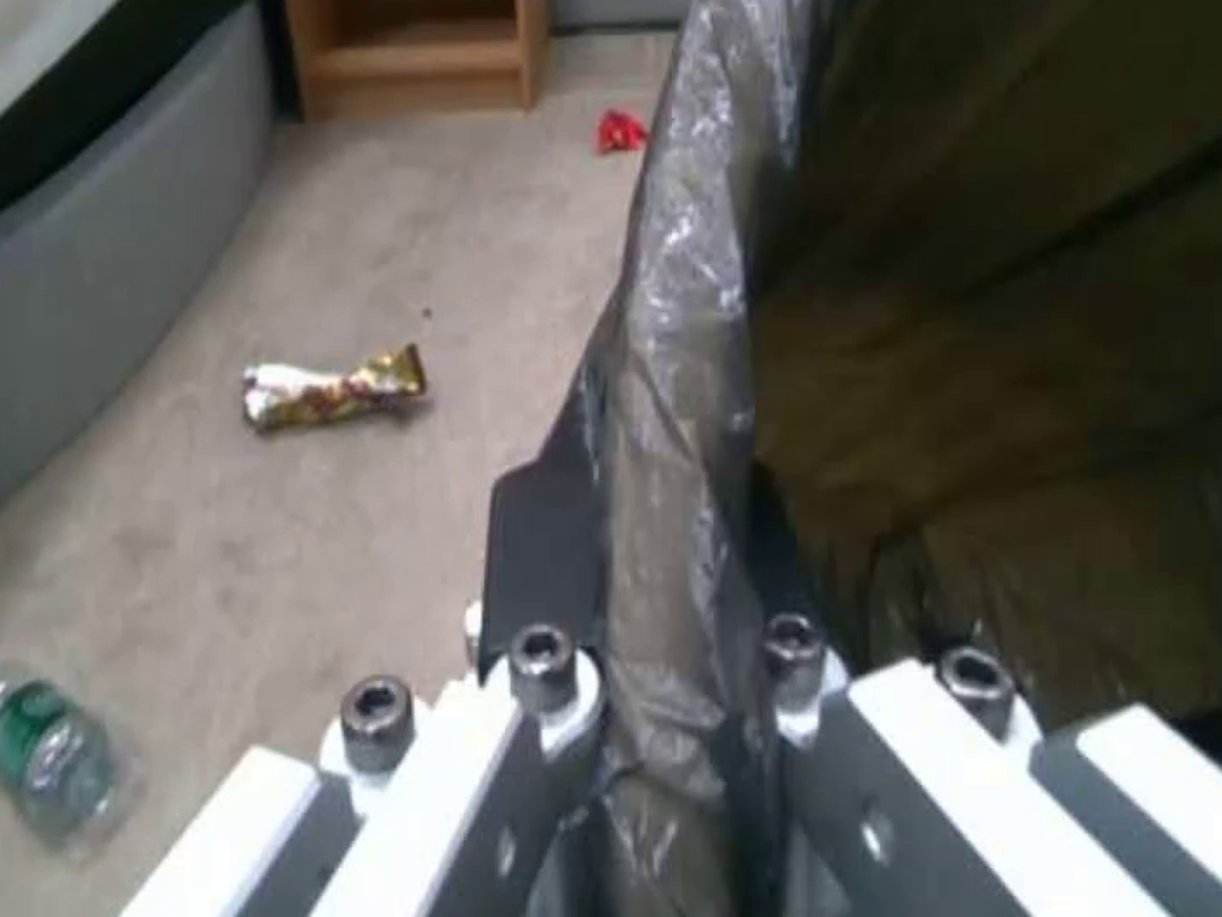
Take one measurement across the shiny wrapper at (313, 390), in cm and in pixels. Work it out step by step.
Real span ≈ 18.4 cm
Edges: (243, 400), (424, 376)
Span in the image = √((424 - 243)² + (400 - 376)²) = 183 px
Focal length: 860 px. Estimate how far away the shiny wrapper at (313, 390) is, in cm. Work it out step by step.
Depth = focal length · real span / span in the image = 860 · 18.4 / 183 = 86.5 cm
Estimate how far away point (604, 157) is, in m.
1.327
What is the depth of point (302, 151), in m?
1.404
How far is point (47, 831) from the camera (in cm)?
55.3
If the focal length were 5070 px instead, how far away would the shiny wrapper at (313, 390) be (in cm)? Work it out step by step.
Depth = focal length · real span / span in the image = 5070 · 18.4 / 183 = 509.8 cm
